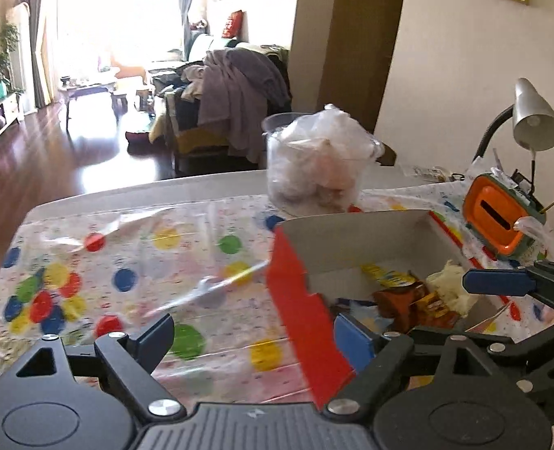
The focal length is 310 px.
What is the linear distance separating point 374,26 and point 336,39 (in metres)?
0.410

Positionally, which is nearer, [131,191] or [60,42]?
[131,191]

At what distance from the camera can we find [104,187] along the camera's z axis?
193.6 cm

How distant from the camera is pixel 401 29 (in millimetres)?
1056

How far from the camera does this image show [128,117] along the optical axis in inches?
123.15

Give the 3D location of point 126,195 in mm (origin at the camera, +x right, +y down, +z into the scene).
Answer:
(-304, -63, 567)

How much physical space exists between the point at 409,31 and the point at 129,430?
4.731ft

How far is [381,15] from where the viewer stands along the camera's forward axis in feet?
6.477

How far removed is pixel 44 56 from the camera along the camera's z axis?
2.982 m

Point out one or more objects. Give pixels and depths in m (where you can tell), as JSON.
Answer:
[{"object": "orange holder", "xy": [497, 217], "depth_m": 0.567}, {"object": "red-sided cardboard box", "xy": [299, 299], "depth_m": 0.332}, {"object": "clear tub", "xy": [311, 176]}, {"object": "white table", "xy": [103, 195], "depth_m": 0.560}, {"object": "spotted plastic cloth", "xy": [144, 274], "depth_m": 0.417}]

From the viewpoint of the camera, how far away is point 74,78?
2.594 m

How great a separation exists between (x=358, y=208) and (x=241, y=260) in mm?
298

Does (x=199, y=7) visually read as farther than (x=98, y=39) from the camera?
Yes

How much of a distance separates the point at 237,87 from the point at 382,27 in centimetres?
140.0

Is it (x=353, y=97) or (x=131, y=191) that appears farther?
(x=353, y=97)

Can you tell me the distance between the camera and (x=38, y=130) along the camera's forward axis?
2.737 meters

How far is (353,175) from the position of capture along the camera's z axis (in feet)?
1.774

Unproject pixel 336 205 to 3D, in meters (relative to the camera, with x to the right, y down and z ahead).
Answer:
(0.115, -0.038, 0.586)
